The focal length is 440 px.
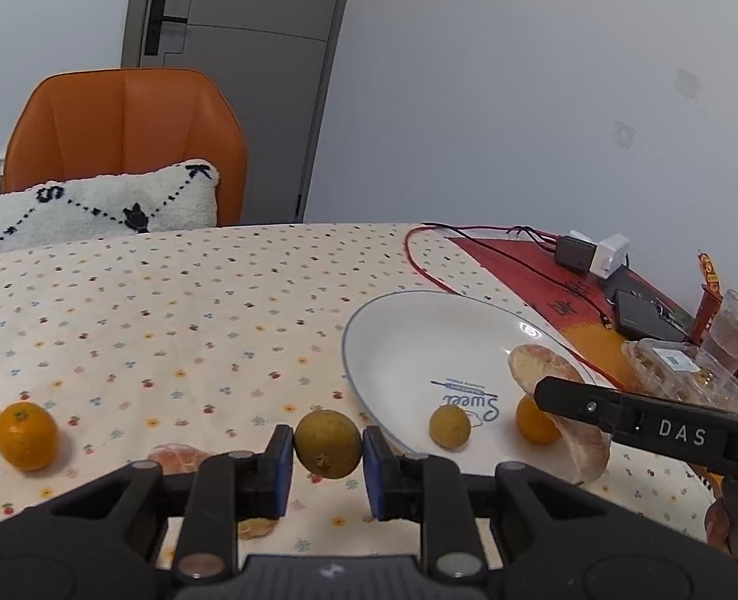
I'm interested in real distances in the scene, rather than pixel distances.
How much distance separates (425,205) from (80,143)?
102.3 cm

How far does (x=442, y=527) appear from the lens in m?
0.071

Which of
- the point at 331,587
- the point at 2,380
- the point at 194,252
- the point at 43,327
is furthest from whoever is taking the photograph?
the point at 194,252

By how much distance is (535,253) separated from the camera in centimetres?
67.6

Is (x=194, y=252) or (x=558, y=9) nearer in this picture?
(x=194, y=252)

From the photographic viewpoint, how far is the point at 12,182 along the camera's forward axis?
1.782ft

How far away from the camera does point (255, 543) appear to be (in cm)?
18.9

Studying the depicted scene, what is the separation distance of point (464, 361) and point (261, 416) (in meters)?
0.176

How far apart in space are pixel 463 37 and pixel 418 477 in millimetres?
1357

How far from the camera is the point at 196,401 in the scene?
0.260m

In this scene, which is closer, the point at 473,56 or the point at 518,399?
the point at 518,399

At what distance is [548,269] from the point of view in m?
0.633

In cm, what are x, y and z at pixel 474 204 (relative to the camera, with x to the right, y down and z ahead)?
(30.3, -27.3, 121.3)

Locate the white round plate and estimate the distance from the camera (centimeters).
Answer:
(412,344), 35.1 centimeters

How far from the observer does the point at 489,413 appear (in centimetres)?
31.2

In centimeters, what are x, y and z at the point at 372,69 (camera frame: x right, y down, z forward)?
(2.9, -88.6, 152.4)

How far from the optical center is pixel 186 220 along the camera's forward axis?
2.418ft

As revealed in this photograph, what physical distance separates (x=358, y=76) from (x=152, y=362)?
64.30 inches

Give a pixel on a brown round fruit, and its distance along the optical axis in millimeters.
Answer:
(328, 443), 143 millimeters
